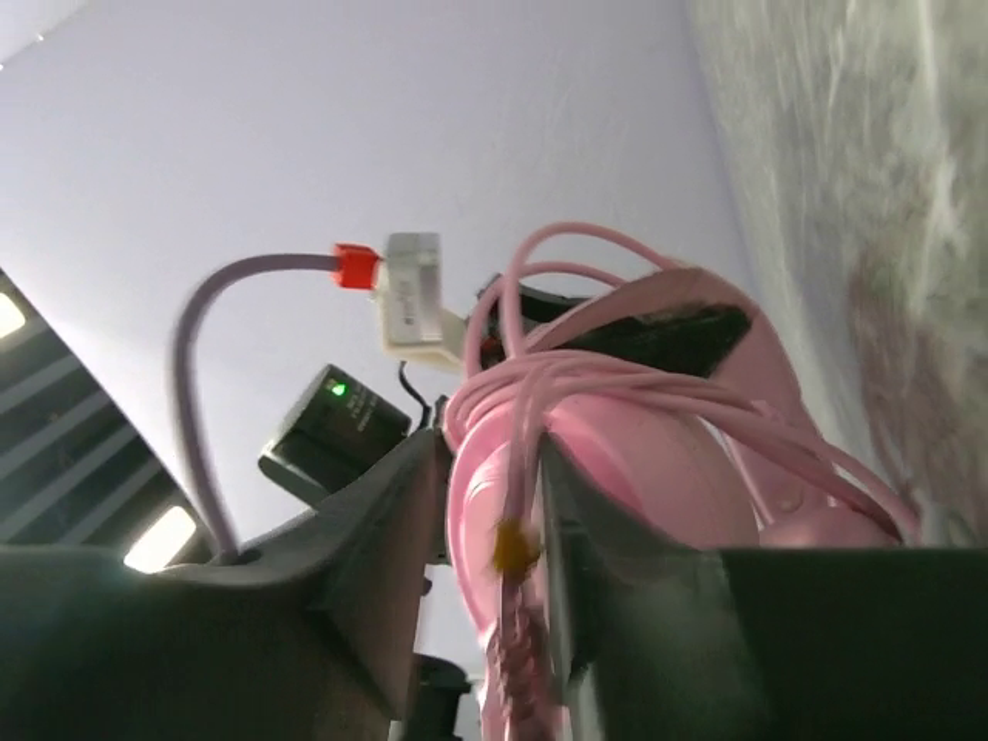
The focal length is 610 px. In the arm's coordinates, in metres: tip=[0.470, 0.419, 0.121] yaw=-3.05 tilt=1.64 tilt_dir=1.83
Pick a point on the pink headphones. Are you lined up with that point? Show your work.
Pink headphones: pixel (649, 462)
Where the gripper would land, going straight down: (944, 359)
Error right in the picture ~ 0.023 m, after correcting for the viewing angle (in raw pixels, the point is left of the landing spot)
Error up in the picture ~ 0.003 m
Picture right, in the arm's axes = (cos(yaw), sin(yaw)) = (cos(-3.05), sin(-3.05)) = (-0.996, -0.091)
Picture up, in the arm's axes = (-sin(yaw), cos(yaw)) = (0.091, -0.996)
Move = error right * picture right + error up * picture up = 0.023 * (-0.996, -0.091) + 0.003 * (0.091, -0.996) = (-0.023, -0.005) m
Target = tip + move = (0.470, 0.419) + (-0.023, -0.005) = (0.447, 0.414) m
Length of the move = sqrt((-0.023)**2 + (-0.005)**2) = 0.024 m
Lined up (within 0.02 m)? 0.024 >= 0.02, so no
